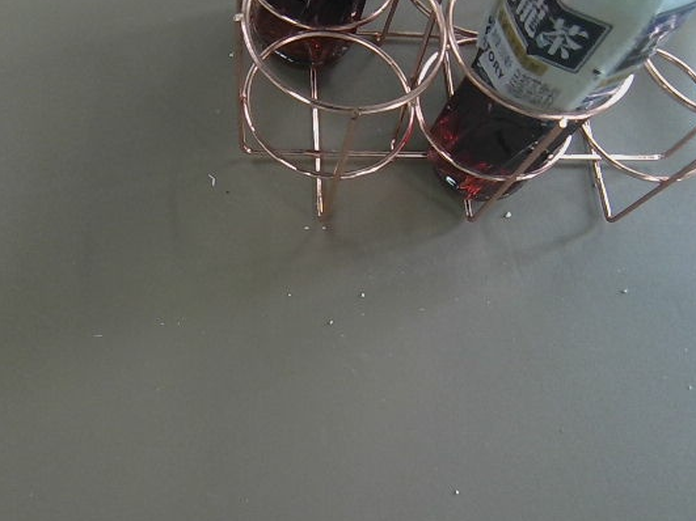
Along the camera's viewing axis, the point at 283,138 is 36.3 cm out.
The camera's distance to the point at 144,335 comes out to 31.4 cm.
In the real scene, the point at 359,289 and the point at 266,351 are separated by 6.2 cm, point to point.
